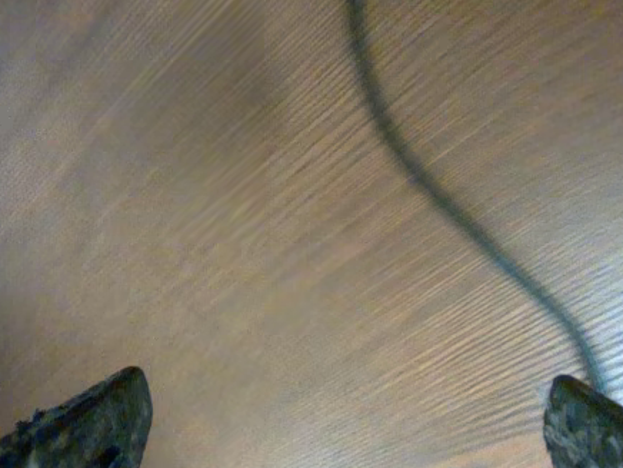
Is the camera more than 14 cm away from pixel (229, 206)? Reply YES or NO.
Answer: YES
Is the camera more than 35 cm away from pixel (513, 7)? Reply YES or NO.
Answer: NO
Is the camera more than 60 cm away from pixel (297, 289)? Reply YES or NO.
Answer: NO
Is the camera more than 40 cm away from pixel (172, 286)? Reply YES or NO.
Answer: NO
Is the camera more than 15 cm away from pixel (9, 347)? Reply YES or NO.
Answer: YES
